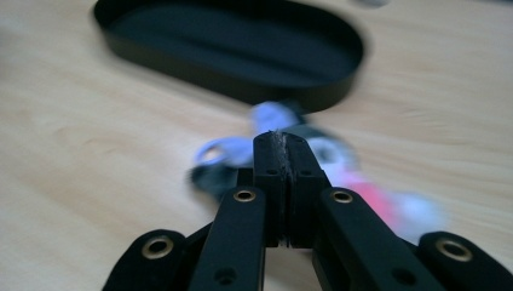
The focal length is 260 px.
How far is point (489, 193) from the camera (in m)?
0.179
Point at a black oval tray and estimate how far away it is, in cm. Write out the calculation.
Pixel: (263, 51)
Endpoints: (102, 31), (360, 64)
Span in the image = sqrt((360 - 102)**2 + (64 - 31)**2) = 260 px
True span ~ 25.4 cm
Depth = focal length * true span / span in the image = 260 * 25.4 / 260 = 25.4 cm
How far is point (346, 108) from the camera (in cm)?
23.0
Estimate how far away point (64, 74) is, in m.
0.252
